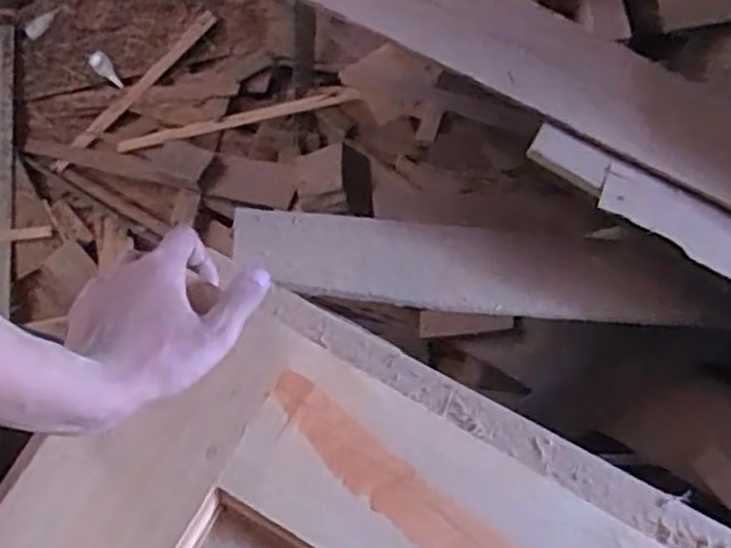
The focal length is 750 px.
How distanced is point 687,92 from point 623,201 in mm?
148

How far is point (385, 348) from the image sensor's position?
59.8 cm

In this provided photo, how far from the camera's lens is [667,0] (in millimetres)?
765

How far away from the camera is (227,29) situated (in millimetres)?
1454

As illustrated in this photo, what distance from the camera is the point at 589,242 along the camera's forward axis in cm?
70.9

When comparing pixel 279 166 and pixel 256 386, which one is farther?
pixel 279 166

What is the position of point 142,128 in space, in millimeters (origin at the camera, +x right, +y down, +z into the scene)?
(-428, -278, 1436)

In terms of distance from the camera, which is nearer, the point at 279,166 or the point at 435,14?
the point at 435,14

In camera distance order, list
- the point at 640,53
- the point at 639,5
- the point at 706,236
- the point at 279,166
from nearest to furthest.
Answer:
the point at 706,236 → the point at 640,53 → the point at 639,5 → the point at 279,166

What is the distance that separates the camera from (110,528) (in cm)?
42.4

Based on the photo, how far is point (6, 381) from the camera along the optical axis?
0.339 m

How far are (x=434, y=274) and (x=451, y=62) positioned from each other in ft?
0.595

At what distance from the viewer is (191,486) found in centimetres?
42.9

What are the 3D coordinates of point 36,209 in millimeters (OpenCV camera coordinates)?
(-635, -124, 1430)

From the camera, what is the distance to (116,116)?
1472 mm

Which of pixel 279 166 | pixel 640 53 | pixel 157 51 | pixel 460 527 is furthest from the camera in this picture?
pixel 157 51

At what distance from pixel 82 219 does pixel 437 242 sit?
0.970 metres

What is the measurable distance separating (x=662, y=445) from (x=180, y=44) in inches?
45.70

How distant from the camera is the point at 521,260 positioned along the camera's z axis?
69.6 centimetres

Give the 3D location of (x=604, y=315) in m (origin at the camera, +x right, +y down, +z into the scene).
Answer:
(0.217, 0.039, 0.698)

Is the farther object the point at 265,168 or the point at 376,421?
the point at 265,168

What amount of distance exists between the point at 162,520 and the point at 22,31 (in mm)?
1436

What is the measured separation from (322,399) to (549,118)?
343 millimetres
